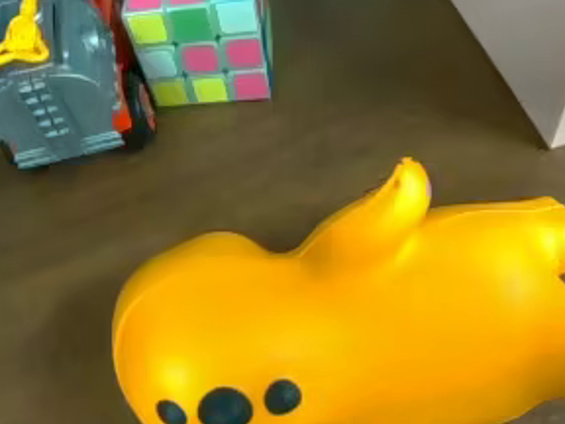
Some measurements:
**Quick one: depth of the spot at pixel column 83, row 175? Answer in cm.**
The camera is 28.8 cm from the spot at pixel column 83, row 175.

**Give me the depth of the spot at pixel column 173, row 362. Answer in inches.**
About 6.7 in.

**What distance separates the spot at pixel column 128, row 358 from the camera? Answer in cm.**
The depth is 17.9 cm.

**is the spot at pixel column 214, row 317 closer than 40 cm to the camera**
yes

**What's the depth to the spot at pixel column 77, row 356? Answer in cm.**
Somewhere near 23.7 cm.

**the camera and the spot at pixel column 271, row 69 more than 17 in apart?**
no

